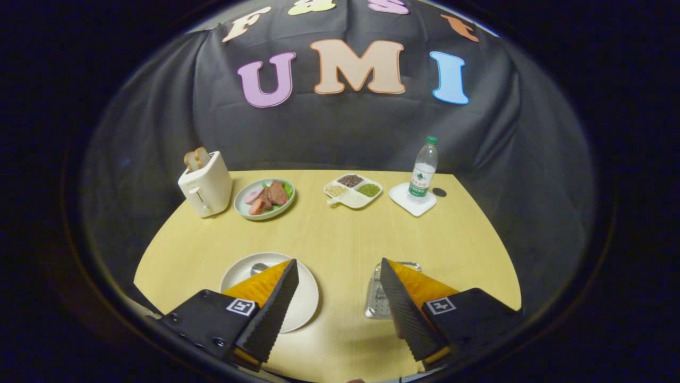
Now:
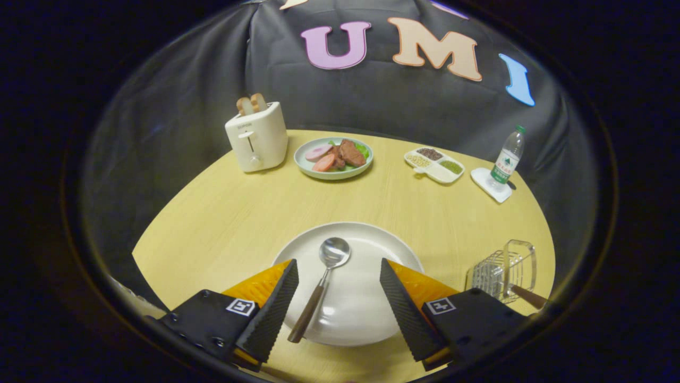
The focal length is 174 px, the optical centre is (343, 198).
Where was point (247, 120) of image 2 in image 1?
[193, 177]
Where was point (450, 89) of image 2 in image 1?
[373, 108]
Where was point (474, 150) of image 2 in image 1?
[402, 165]
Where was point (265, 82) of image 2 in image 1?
[210, 125]
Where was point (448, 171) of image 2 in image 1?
[363, 195]
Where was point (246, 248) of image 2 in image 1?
[209, 276]
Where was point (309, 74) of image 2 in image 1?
[247, 113]
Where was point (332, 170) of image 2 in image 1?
[261, 212]
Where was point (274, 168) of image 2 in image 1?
[222, 213]
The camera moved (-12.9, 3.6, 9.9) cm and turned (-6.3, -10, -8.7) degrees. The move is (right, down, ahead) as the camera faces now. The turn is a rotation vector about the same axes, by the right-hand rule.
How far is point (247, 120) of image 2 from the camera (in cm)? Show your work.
In image 1: (193, 177)
Lens distortion: too large to triangulate
Estimated depth ≈ 32.2 cm
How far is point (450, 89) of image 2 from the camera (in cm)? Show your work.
In image 1: (373, 108)
Lens distortion: too large to triangulate
Estimated depth ≈ 43.5 cm
